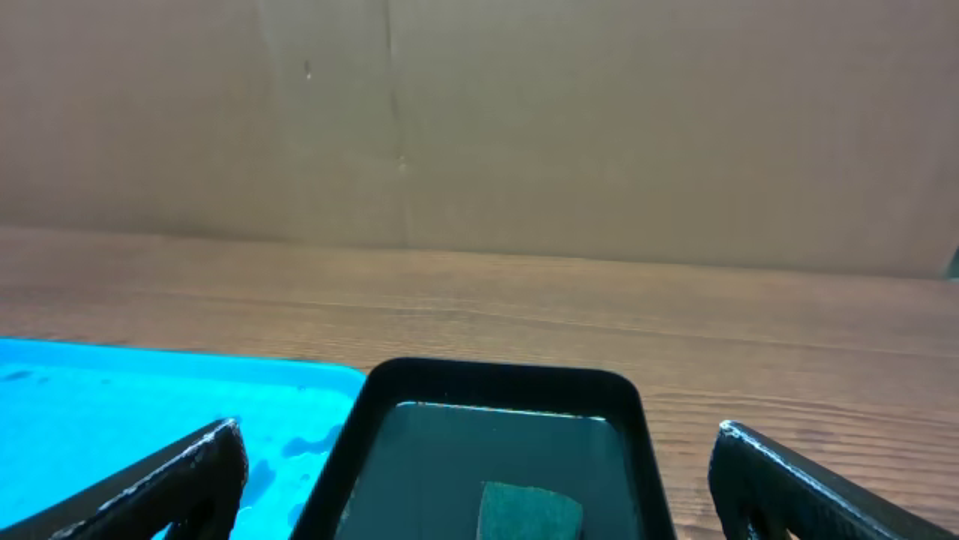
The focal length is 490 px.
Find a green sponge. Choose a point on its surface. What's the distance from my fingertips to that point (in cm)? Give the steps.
Where the fingertips would meet: at (474, 446), depth ≈ 9.5 cm
Green sponge: at (525, 512), depth ≈ 25.7 cm
Forward = object depth - fingertip depth = 25.7 - 9.5 = 16.2 cm
Right of the fingertips ≈ 2.7 cm
Down from the fingertips ≈ 9.5 cm
Total distance = √(forward² + right² + down²) = √(16.2² + 2.7² + 9.5²) = 19.0 cm
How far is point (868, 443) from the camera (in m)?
0.34
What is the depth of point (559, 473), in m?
0.31
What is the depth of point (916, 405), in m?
0.37
